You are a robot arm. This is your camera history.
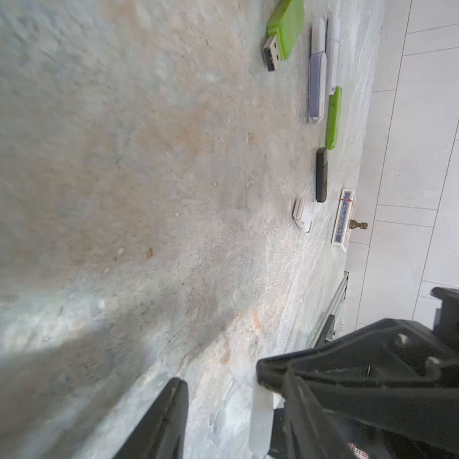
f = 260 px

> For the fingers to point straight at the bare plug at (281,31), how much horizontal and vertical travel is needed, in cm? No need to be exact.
right by 2 cm; up by 12 cm
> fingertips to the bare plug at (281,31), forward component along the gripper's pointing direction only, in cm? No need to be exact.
11 cm
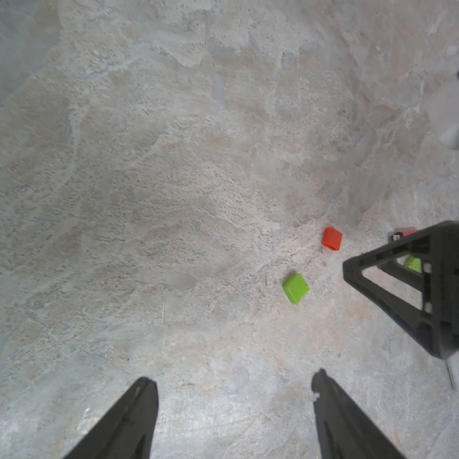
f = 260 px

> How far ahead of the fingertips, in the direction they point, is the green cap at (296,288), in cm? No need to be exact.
11 cm
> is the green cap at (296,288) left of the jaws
no
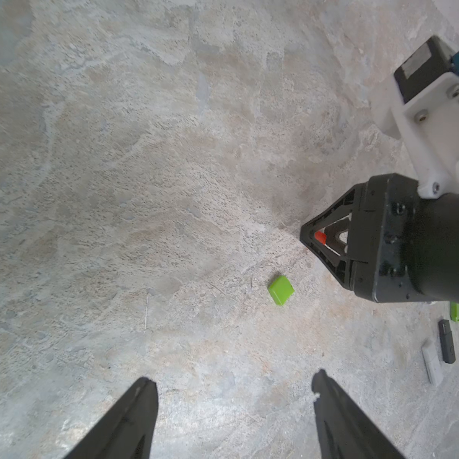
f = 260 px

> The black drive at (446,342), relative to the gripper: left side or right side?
right
